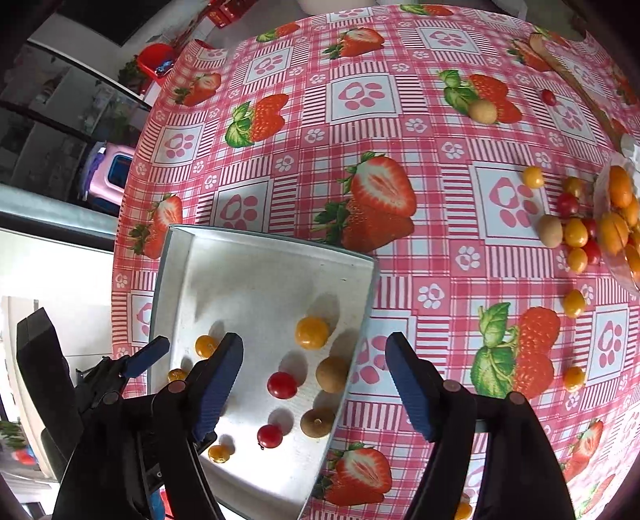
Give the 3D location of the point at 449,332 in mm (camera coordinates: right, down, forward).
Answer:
(95, 52, 157)

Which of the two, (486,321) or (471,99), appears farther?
(471,99)

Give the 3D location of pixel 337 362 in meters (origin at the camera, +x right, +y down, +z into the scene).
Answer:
(0.012, 0.070, 0.159)

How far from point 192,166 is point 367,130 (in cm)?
22.5

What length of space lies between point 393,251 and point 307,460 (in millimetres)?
196

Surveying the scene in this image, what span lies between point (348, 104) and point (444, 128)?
0.10m

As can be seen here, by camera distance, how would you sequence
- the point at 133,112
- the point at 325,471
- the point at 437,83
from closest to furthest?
1. the point at 325,471
2. the point at 437,83
3. the point at 133,112

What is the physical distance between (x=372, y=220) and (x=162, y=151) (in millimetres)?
307

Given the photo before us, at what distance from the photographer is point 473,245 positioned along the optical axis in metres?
0.16

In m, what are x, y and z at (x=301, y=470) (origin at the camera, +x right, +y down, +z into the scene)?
(-0.016, 0.194, 0.167)

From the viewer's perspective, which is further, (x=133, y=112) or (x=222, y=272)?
(x=133, y=112)

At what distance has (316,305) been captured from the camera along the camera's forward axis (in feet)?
0.62

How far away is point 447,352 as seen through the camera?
155 mm

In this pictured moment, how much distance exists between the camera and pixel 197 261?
24.2 centimetres

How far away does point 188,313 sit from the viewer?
0.24 m

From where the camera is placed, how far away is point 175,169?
283 millimetres

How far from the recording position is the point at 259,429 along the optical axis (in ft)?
0.56

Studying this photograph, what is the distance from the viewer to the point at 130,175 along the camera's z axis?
9.30 inches

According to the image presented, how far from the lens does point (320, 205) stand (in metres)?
0.21

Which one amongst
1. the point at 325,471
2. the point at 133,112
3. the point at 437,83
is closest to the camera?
the point at 325,471

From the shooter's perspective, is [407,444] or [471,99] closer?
[407,444]

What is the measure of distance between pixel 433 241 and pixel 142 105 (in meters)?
2.05

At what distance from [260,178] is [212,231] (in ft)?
0.24
